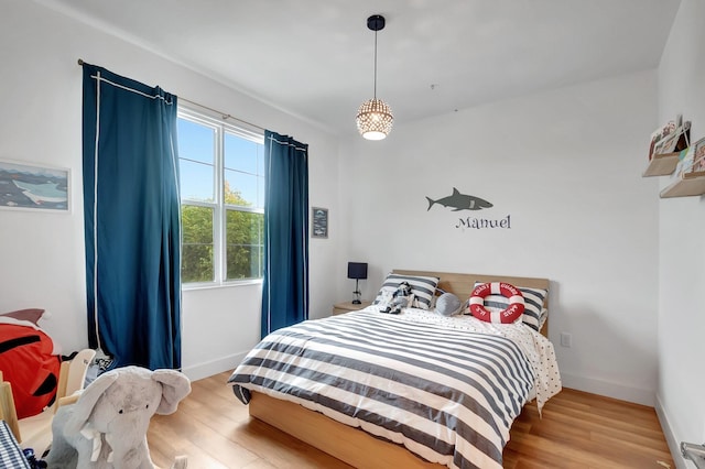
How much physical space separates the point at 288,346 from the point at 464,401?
1.18 metres

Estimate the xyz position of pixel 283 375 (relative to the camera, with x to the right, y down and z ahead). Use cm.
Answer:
(-44, 90, 217)

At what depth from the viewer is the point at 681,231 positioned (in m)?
2.05

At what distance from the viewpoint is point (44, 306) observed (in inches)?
85.6

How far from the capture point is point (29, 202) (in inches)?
83.5

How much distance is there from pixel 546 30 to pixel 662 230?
1745 millimetres

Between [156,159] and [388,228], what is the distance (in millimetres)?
2559

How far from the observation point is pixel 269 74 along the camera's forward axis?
304 cm

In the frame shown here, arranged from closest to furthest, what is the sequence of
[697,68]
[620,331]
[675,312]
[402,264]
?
1. [697,68]
2. [675,312]
3. [620,331]
4. [402,264]

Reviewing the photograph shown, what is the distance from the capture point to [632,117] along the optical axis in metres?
2.87

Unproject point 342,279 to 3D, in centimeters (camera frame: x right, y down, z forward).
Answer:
(-14, 60, 459)

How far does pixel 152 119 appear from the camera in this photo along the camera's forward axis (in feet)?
8.77

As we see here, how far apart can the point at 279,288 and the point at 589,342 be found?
2967mm

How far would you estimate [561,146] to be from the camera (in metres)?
3.17

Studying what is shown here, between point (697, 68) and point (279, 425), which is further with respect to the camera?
point (279, 425)

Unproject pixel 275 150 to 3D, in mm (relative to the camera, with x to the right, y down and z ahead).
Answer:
(-826, -909, 3684)

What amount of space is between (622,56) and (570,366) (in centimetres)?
260

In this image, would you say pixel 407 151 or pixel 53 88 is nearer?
pixel 53 88

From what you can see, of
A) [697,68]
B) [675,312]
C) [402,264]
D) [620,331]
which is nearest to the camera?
[697,68]

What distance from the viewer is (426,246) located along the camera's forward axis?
3.91 meters

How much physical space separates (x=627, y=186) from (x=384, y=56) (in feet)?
7.53

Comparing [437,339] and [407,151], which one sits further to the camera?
[407,151]

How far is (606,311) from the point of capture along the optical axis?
294 cm
